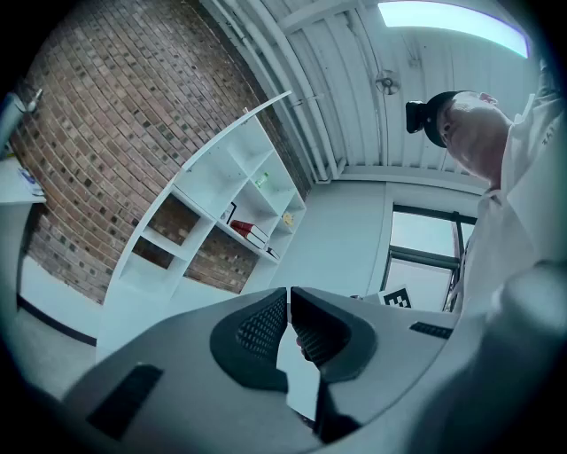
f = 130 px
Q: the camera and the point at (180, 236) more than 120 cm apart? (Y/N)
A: N
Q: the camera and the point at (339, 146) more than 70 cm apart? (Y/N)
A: Y
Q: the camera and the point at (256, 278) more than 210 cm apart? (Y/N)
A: N
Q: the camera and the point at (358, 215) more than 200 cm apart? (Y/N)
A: N
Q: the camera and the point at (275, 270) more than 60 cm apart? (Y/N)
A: Y
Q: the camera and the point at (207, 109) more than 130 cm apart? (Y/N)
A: N
